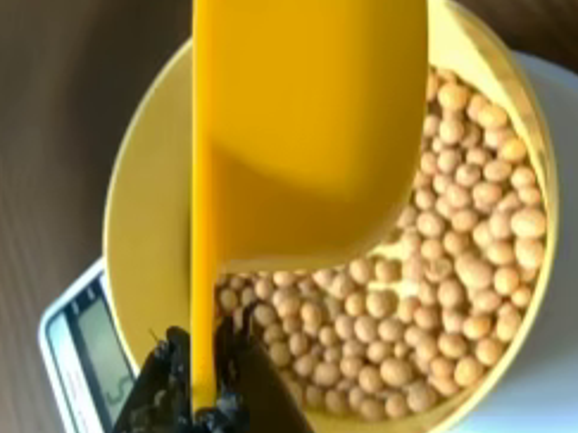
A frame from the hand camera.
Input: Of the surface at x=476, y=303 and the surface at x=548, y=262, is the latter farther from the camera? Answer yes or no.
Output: no
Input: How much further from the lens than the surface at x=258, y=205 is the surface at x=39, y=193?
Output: approximately 25.2 centimeters
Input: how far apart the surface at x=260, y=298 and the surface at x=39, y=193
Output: approximately 16.8 centimeters
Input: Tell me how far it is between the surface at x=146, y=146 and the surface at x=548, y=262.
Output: approximately 11.0 centimeters
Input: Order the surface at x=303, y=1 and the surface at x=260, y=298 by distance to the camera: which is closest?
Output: the surface at x=303, y=1
